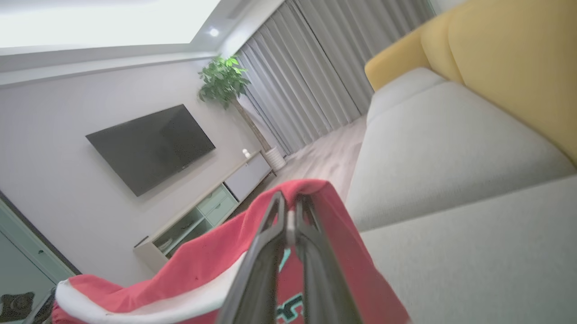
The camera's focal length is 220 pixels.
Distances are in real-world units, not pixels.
Calculate the distance from pixel (99,188) to pixel (138,59). Reply in plain English.
Answer:
approx 1.716 m
Find the distance between pixel (177,22) and the camera. Reply in plain English.
Answer:
2.566 m or so.
What depth does the camera see pixel (99,188) at? Reply in plain English.
Answer:
1.974 m from the camera.
is pixel (495,24) further away than 0.4 m from cam
(Y/N)
Answer:
Y
Please identify which of pixel (513,70) and pixel (441,299) is nearest the camera. Reply in plain English.
Answer:
Going with pixel (441,299).
Estimate the real-world distance between pixel (525,152) and pixel (177,22). Reply in plain English.
Answer:
Close to 3.326 m.
For this image, determine the depth of pixel (138,59). Reply in plain English.
Answer:
2.664 m.
